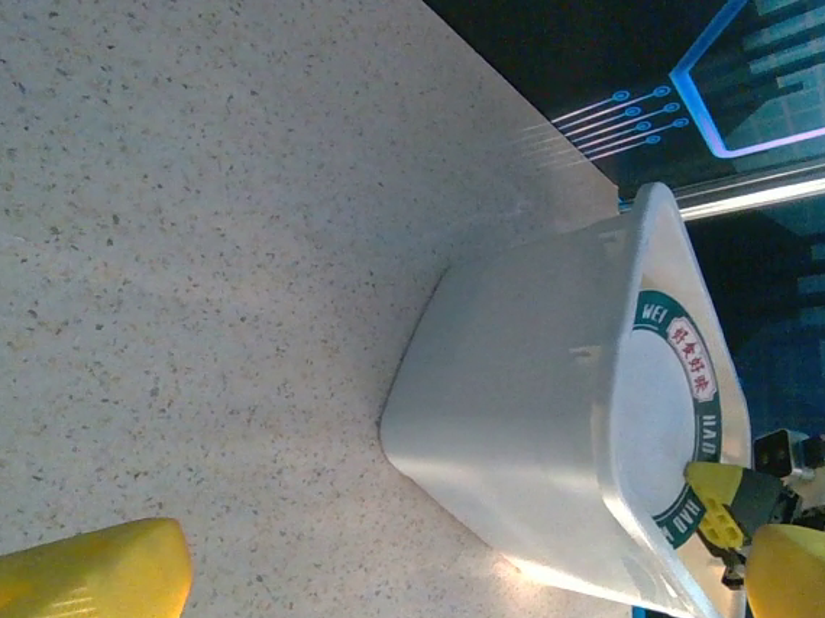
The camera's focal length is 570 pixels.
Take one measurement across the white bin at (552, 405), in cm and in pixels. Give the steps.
True span ≈ 28.3 cm
Edges: (504, 254), (629, 603)
Apparent span = sqrt((629 - 504)^2 + (603 - 254)^2) = 371 px
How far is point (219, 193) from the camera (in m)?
0.307
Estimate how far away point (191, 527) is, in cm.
28.0
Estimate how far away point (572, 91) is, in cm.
60.7
